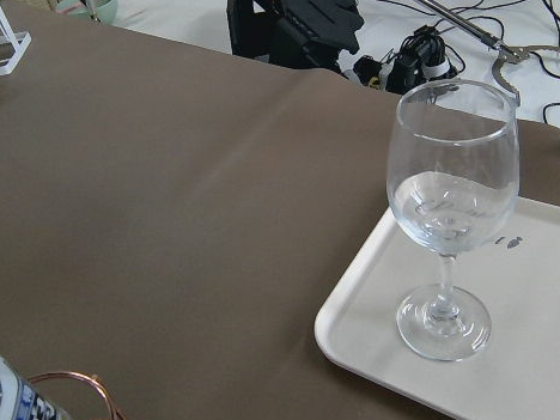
- depth reading for the spot at pixel (353, 328): 0.438 m
- range to the spot at pixel (22, 109): 0.788 m
- depth reading for the spot at pixel (233, 315): 0.468 m
- Euclidean distance the spot at pixel (22, 109) to the spot at pixel (72, 381): 0.482 m
- deeper of the spot at pixel (108, 42) and the spot at pixel (346, 305): The spot at pixel (108, 42)
- depth reading for the spot at pixel (245, 41): 0.853 m
